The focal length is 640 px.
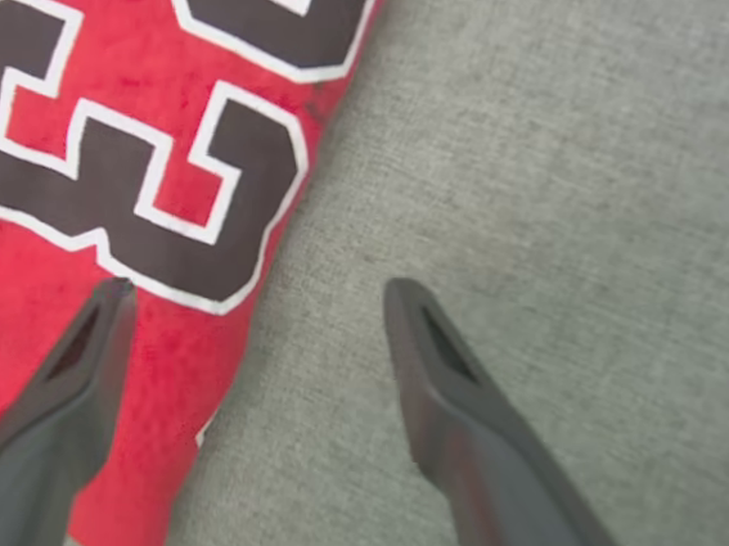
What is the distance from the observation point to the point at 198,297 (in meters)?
0.125

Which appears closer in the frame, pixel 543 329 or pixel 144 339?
pixel 144 339

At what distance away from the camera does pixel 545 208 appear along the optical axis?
14.8 cm

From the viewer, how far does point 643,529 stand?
14.9cm

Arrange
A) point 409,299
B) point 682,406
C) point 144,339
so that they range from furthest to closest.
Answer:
point 682,406 > point 144,339 > point 409,299

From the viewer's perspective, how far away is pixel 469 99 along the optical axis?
0.487 ft

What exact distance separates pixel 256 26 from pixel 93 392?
0.251ft

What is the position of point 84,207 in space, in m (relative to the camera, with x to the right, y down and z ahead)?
(-0.056, -0.013, 0.119)

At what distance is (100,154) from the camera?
0.117m

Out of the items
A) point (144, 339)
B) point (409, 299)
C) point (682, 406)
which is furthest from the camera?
point (682, 406)

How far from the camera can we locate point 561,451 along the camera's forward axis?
5.88 inches

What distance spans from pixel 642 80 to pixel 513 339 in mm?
63

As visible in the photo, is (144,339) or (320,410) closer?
(144,339)

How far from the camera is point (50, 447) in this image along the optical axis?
0.228 feet

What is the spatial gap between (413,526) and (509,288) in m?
0.060

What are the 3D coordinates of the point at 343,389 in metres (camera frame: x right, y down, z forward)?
(-0.005, 0.028, 0.151)

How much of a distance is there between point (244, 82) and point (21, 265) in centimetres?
6.0

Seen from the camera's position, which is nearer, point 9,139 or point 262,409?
point 9,139

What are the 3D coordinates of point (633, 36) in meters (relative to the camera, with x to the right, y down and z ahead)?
(0.058, -0.052, 0.148)

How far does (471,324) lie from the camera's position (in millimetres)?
149

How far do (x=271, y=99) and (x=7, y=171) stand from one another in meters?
0.056

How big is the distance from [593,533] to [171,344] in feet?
0.277

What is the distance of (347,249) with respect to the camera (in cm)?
15.0
